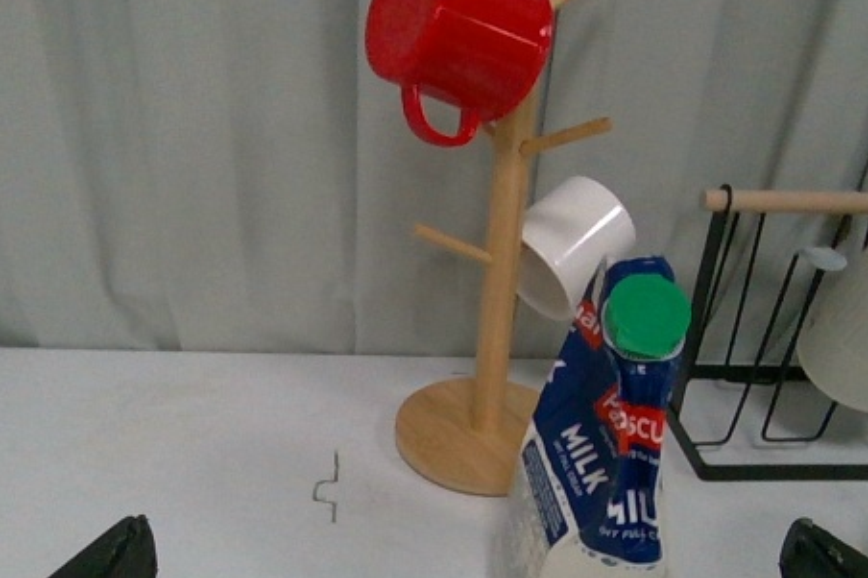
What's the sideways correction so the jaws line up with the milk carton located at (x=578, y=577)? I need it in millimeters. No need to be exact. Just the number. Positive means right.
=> 72
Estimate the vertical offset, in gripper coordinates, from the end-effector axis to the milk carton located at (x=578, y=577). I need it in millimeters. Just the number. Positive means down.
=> 165
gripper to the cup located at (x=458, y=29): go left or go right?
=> right
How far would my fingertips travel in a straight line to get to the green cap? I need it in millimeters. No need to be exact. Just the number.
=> 203
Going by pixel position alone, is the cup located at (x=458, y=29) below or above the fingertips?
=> above
